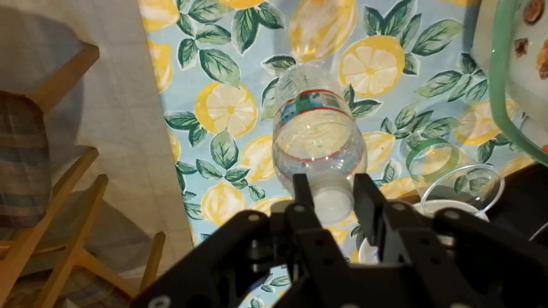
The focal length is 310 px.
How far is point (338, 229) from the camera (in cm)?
53.6
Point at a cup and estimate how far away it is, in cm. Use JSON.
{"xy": [467, 188], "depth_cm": 51.0}
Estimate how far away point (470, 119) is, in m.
0.429
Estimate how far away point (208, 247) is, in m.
0.102
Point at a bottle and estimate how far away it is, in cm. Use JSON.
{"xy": [318, 143], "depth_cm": 19.2}
